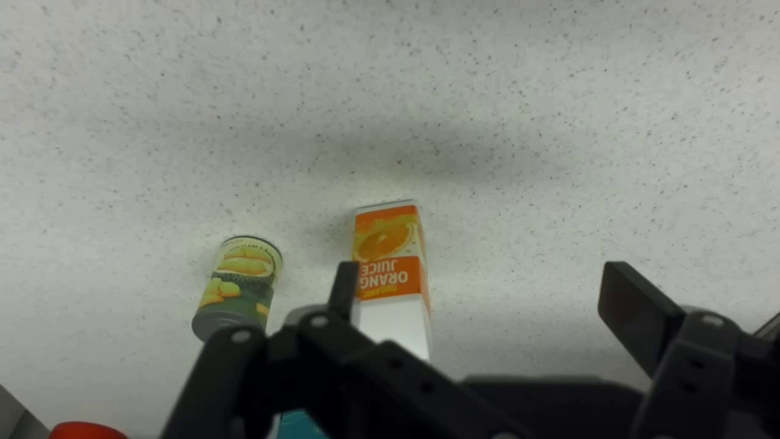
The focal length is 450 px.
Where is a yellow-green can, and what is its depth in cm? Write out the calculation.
Pixel: (236, 297)
Opposite edges: (209, 280), (270, 304)
Size in the image = √((270 - 209)² + (304 - 280)²) = 66 px
Real size ≈ 4.0 cm
Distance from the camera = focal length × real size / size in the image = 450 × 4.0 / 66 = 27.3 cm
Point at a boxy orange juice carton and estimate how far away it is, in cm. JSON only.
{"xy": [388, 244], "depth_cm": 25.0}
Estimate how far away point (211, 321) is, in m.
0.263
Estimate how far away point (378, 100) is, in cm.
23.1
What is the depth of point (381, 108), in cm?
23.5
